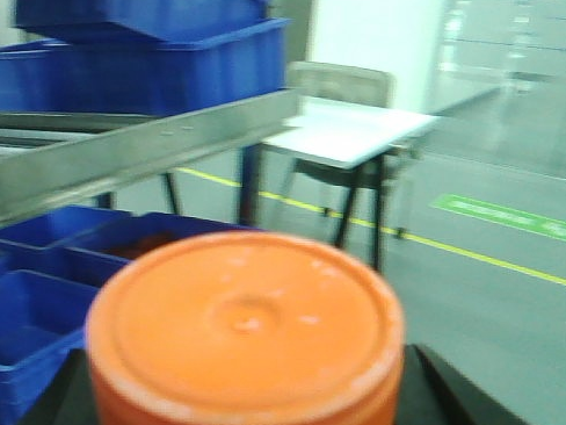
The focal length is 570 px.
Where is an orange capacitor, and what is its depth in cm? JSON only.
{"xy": [246, 365], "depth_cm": 7.7}
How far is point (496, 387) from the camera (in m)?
2.847
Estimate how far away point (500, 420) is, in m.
0.090
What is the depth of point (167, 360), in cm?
7.8
